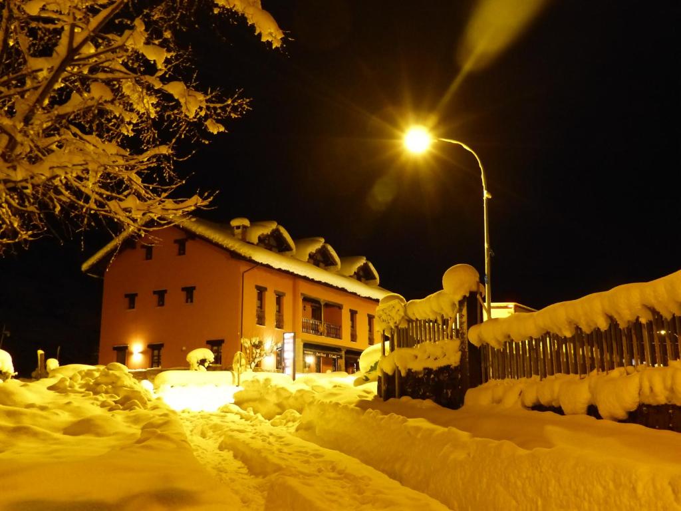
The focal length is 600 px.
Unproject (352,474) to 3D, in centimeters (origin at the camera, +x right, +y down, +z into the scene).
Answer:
(17, 293, 809)

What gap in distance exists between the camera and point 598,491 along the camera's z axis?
16.0 feet

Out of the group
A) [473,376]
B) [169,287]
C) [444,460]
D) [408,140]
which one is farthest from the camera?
[169,287]

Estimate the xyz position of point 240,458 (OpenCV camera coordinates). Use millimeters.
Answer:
(-1596, 3240, 9609)

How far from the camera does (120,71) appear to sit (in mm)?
8359

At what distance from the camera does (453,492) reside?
22.0 ft

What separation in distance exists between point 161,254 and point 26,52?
2778 cm

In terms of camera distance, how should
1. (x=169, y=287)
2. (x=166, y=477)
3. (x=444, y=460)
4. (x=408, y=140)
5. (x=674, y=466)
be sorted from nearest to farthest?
1. (x=674, y=466)
2. (x=166, y=477)
3. (x=444, y=460)
4. (x=408, y=140)
5. (x=169, y=287)

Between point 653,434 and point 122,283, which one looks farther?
point 122,283

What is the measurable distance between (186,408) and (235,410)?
8.43ft

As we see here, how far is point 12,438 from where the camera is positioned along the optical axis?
851 cm

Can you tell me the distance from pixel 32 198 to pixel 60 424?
13.2ft

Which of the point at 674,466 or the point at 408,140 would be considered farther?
the point at 408,140

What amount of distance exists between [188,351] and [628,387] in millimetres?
28179

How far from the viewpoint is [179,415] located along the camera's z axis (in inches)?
643

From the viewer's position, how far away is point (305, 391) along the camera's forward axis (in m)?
15.4

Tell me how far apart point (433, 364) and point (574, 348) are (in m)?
3.66

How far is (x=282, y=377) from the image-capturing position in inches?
896

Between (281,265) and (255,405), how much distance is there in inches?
717

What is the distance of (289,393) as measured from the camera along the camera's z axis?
16.0 metres

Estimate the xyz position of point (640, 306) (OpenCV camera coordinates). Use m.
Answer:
(3.39, 0.57, 6.81)

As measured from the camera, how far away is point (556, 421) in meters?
7.37

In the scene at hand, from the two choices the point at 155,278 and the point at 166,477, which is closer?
the point at 166,477
